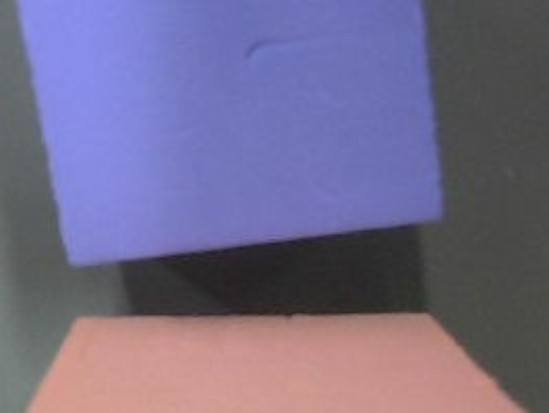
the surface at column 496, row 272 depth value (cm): 21.8
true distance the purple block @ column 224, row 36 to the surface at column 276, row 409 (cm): 6.0
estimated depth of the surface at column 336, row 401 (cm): 12.3
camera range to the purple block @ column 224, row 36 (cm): 15.0
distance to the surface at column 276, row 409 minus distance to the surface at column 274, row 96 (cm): -3.1
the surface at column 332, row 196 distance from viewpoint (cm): 15.2
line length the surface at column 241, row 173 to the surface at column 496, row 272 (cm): 8.9
